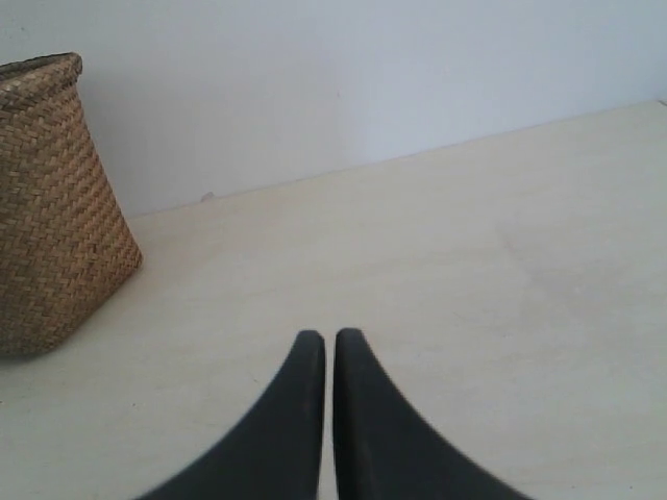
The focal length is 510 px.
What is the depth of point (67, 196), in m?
0.487
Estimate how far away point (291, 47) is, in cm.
62.4
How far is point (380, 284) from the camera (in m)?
0.465
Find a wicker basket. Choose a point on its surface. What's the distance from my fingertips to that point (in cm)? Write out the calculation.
Where the fingertips would meet: at (328, 364), depth ≈ 12.0 cm
Wicker basket: at (52, 208), depth ≈ 47.2 cm
Ahead = object depth − fingertip depth = 47.2 − 12.0 = 35.2 cm
Right of the fingertips ≈ -25.3 cm
Down from the fingertips ≈ -5.0 cm
Distance = √(ahead² + right² + down²) = √(35.2² + (-25.3)² + (-5.0)²) = 43.6 cm
